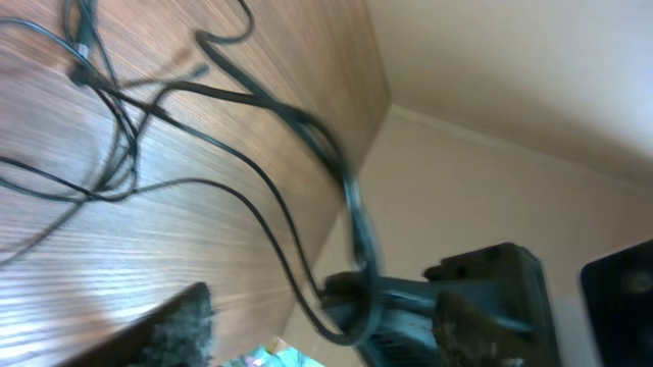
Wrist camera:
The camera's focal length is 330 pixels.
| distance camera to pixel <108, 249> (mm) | 352 |
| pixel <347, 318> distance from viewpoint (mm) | 121 |
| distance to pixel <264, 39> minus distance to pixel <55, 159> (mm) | 160 |
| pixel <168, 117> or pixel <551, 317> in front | pixel <551, 317> |
